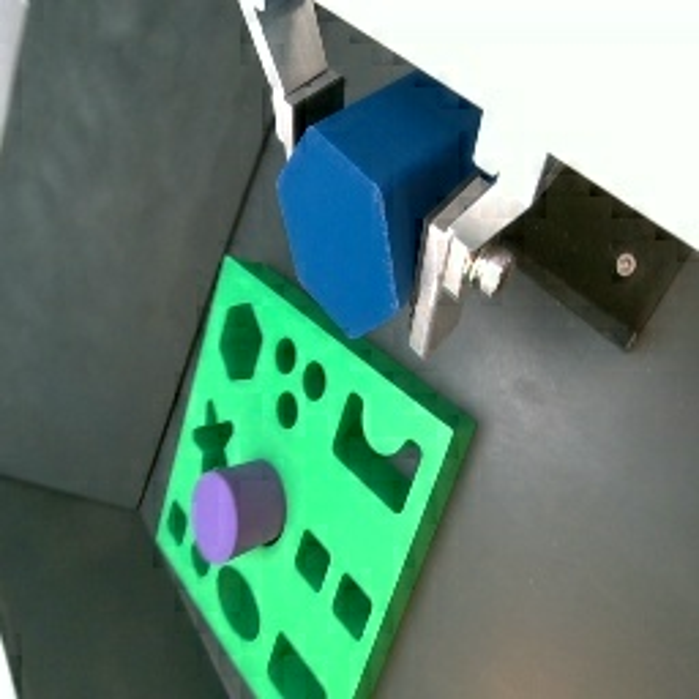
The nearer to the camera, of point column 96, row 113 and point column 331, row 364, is point column 331, row 364.
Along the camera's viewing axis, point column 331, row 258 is 13.7 centimeters out.
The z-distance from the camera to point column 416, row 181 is 11.8 centimeters.
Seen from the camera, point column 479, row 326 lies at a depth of 30.1 centimeters.
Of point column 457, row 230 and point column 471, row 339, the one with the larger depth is point column 471, row 339.
